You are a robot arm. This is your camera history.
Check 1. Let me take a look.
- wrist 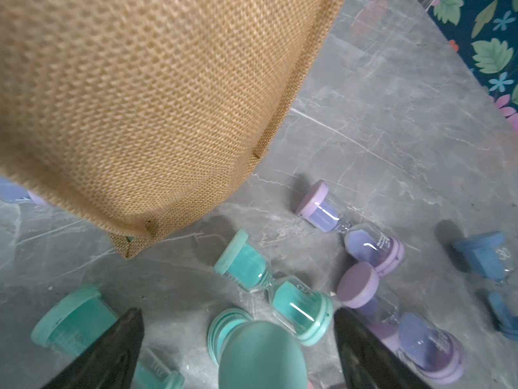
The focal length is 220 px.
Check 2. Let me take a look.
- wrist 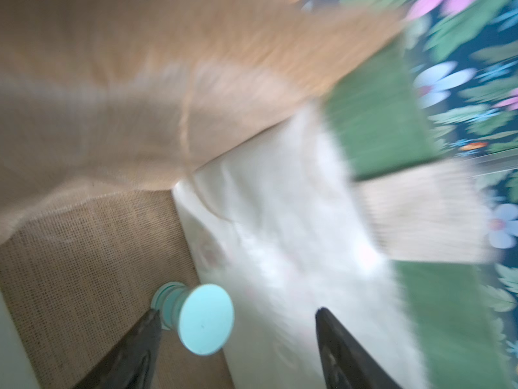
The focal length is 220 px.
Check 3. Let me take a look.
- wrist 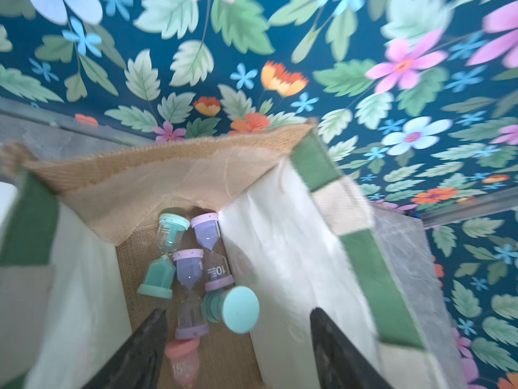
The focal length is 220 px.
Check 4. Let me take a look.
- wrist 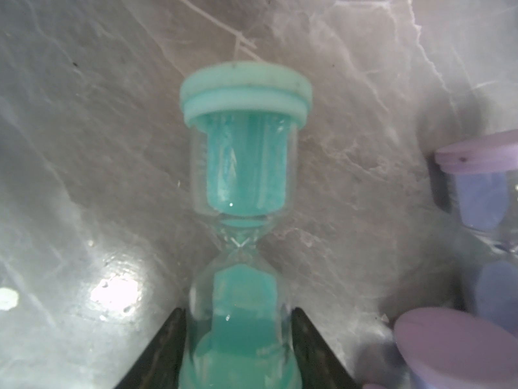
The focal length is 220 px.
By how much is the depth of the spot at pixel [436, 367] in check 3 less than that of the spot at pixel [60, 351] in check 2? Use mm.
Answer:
26
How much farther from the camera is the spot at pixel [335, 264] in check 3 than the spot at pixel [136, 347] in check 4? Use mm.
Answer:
103
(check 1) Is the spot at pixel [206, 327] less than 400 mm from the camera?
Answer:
Yes
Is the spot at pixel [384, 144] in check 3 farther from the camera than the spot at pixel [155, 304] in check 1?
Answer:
Yes
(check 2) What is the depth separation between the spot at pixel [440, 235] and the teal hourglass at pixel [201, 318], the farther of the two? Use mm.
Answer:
65
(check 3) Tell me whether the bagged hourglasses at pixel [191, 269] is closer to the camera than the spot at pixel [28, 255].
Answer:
No
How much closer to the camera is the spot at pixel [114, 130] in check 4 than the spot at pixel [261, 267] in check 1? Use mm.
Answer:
108
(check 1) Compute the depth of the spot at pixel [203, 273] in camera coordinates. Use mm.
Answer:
203
